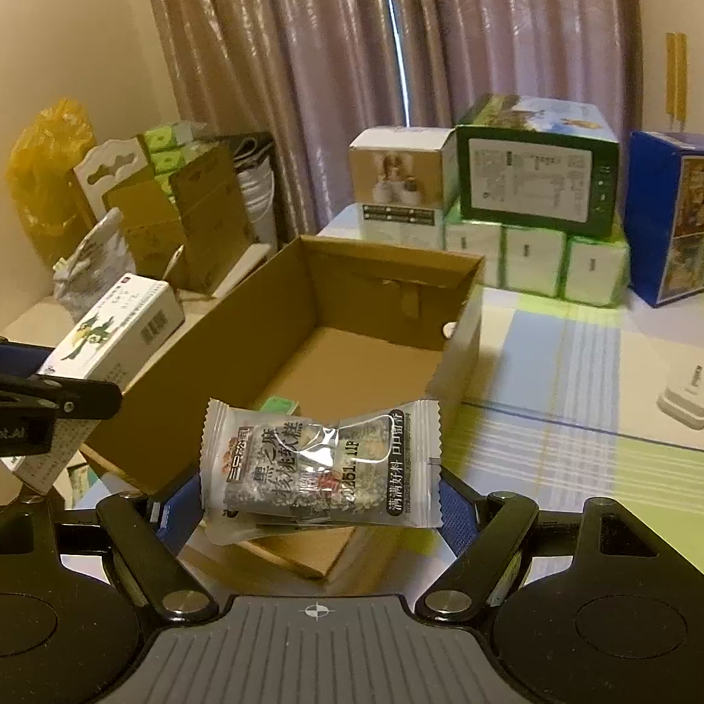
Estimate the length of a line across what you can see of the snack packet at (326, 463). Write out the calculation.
True size ≈ 7.2 cm
Endpoints: (200, 463), (439, 463)
Size in the image = 439 − 200 = 239 px
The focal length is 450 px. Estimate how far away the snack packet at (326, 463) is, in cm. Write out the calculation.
Distance from the camera = focal length × true size ÷ size in the image = 450 × 7.2 ÷ 239 = 13.6 cm
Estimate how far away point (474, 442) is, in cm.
40.5
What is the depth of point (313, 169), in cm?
168.3
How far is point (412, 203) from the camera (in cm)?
59.1
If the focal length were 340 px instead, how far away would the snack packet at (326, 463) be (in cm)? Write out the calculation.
Distance from the camera = focal length × true size ÷ size in the image = 340 × 7.2 ÷ 239 = 10.2 cm
